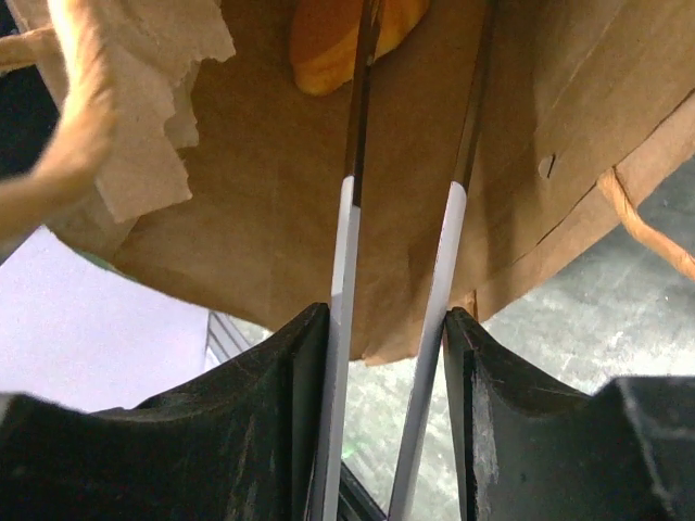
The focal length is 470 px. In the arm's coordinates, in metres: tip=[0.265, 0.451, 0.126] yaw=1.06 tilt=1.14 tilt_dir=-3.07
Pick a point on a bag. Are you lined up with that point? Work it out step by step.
Bag: at (626, 76)
Going straight down, the gripper lands at: (580, 297)
Gap right in the image ≈ 0.061 m
Gap up in the image ≈ 0.066 m
Image right, in the arm's axes = (cos(yaw), sin(yaw)) = (cos(1.06), sin(1.06)) = (0.489, 0.872)
Image up, in the arm's axes = (-sin(yaw), cos(yaw)) = (-0.872, 0.489)
Move = gap right × image right + gap up × image up = 0.061 × (0.489, 0.872) + 0.066 × (-0.872, 0.489) = (-0.028, 0.085) m
Target = tip + move = (0.265, 0.451) + (-0.028, 0.085) = (0.237, 0.536) m
Length of the move = √((-0.028)² + 0.085²) = 0.089 m
Lined up (within 0.02 m)? 0.089 ≥ 0.02, so no
